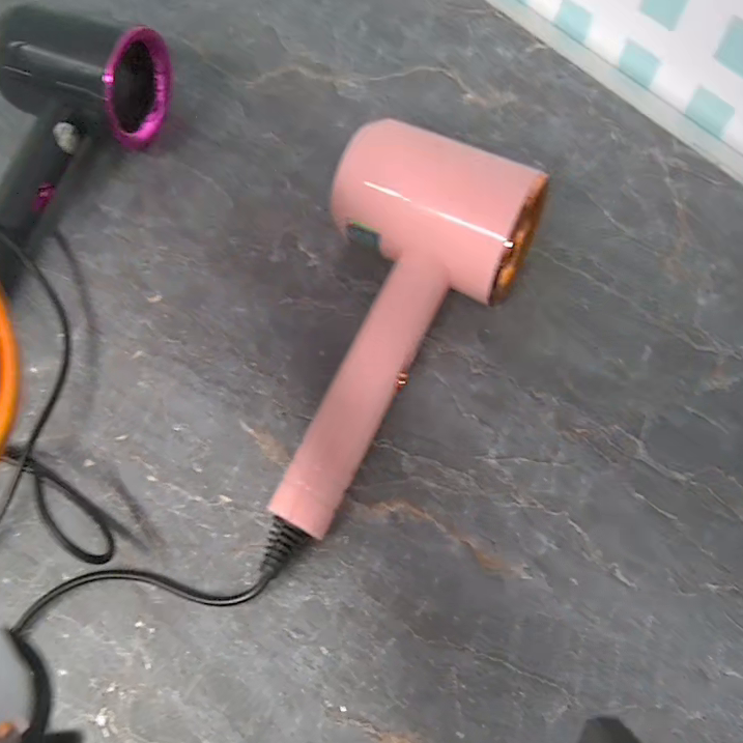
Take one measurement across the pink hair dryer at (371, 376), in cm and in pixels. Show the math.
True size ~ 22.0 cm
Opposite edges: (314, 537), (456, 142)
Size in the image = sqrt((456 - 314)**2 + (537 - 142)**2) = 420 px
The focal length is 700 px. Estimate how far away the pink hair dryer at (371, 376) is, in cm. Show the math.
Distance from the camera = focal length * true size / size in the image = 700 * 22.0 / 420 = 36.7 cm
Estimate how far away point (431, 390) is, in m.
0.416
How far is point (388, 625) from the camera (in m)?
0.370
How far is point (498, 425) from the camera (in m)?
0.403
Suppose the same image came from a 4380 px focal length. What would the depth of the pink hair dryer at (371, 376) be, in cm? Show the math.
Distance from the camera = focal length * true size / size in the image = 4380 * 22.0 / 420 = 229.4 cm
